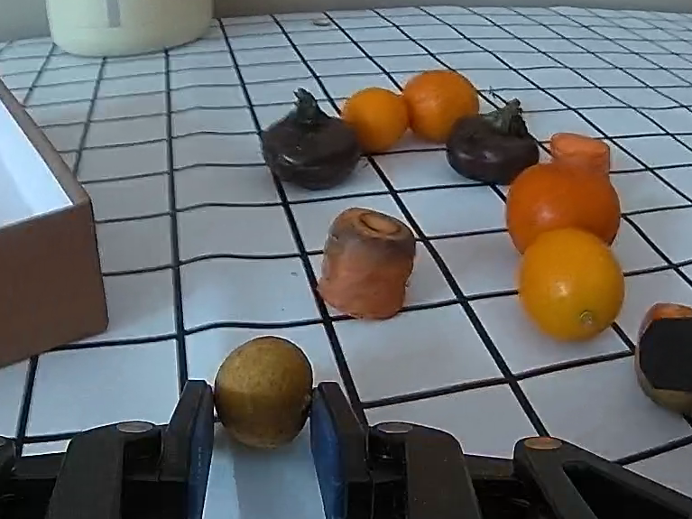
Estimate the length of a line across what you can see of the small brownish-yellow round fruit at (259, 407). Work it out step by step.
True span ~ 2.6 cm
Edges: (251, 448), (274, 336)
Apparent span = sqrt((274 - 251)**2 + (448 - 336)**2) = 114 px
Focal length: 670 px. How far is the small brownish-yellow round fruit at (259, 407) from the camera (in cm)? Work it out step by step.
Depth = focal length * true span / apparent span = 670 * 2.6 / 114 = 15.3 cm
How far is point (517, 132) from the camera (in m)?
0.289
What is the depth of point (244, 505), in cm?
15.2
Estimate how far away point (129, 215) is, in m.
0.281
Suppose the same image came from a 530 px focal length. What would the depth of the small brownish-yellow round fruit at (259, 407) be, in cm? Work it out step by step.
Depth = focal length * true span / apparent span = 530 * 2.6 / 114 = 12.1 cm
